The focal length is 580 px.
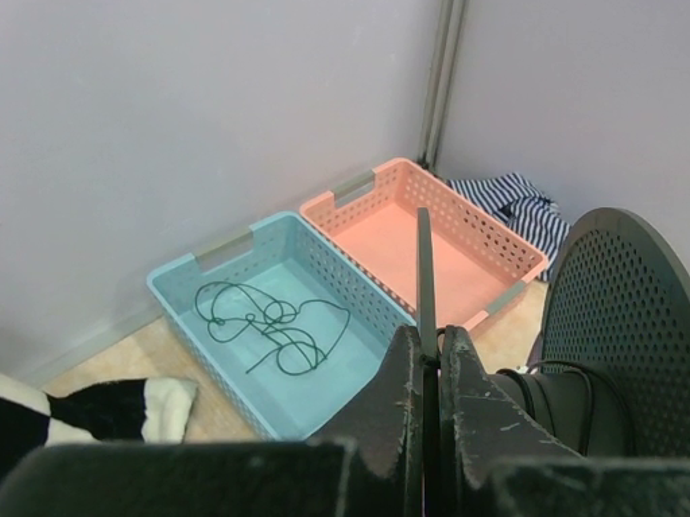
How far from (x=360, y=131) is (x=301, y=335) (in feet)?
1.15

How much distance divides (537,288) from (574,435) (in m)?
0.69

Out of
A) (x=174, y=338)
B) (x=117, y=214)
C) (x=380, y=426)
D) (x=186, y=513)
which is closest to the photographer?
(x=186, y=513)

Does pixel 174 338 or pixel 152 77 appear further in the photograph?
pixel 174 338

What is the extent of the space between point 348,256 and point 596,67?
428 millimetres

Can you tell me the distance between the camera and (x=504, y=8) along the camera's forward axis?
82.6 centimetres

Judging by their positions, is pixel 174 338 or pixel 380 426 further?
pixel 174 338

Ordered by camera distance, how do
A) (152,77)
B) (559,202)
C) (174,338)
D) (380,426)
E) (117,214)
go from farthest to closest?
(559,202) > (174,338) > (117,214) > (152,77) > (380,426)

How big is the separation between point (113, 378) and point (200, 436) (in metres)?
0.13

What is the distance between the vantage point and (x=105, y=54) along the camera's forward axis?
59.8 cm

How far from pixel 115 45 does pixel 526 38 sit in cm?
54.6

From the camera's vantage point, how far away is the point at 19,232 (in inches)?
25.36

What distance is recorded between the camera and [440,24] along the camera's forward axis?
35.38 inches

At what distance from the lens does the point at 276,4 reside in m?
0.69

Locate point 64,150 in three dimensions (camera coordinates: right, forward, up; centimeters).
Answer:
(-27.5, 62.6, 10.8)

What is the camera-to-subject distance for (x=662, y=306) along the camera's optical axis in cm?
15.7

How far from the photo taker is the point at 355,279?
0.75 meters

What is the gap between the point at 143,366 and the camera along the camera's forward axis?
73.6 centimetres

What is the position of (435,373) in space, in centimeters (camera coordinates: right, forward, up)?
(1.7, 10.9, -2.2)

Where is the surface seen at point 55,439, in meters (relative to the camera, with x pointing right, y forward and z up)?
(-0.244, 0.537, -0.155)

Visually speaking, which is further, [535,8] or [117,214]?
[535,8]

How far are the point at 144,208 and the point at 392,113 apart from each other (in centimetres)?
42.5

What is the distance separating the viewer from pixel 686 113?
2.278ft
